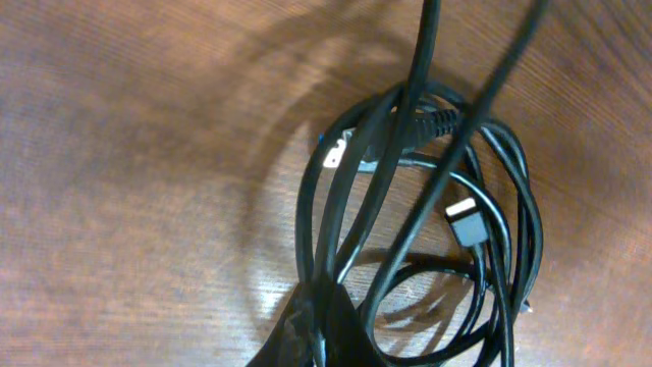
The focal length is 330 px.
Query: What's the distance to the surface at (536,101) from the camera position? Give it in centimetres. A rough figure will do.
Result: It's about 17 centimetres away.
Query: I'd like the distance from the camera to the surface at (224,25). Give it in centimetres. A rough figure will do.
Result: 10 centimetres or so.
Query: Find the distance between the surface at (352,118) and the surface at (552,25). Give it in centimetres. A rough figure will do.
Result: ~12 centimetres
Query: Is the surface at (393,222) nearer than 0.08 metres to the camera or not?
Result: no
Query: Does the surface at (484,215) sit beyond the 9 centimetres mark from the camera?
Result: yes
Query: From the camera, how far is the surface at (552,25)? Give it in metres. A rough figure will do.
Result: Approximately 0.16 metres.
